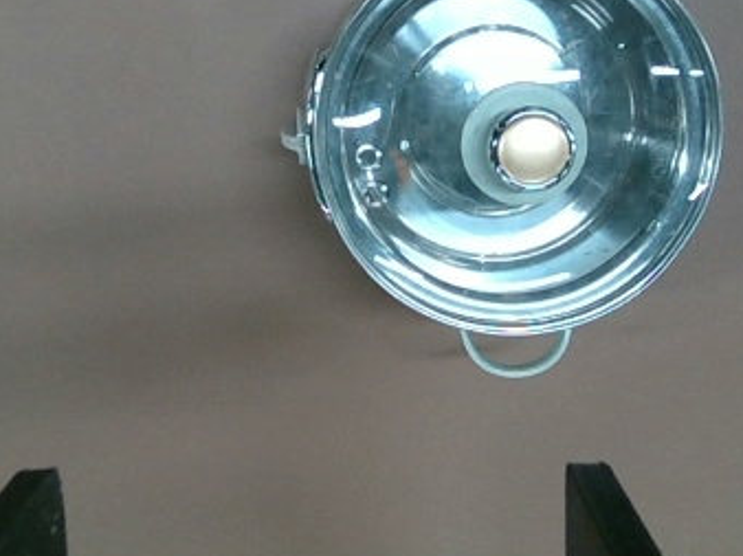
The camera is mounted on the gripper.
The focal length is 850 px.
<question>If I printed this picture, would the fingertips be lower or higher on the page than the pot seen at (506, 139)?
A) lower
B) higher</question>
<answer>A) lower</answer>
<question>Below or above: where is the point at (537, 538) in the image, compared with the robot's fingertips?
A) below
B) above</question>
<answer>A) below</answer>
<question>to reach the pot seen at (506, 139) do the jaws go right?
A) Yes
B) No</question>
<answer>A) Yes</answer>
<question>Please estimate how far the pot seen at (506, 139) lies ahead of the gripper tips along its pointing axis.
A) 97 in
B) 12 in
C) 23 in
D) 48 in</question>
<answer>B) 12 in</answer>
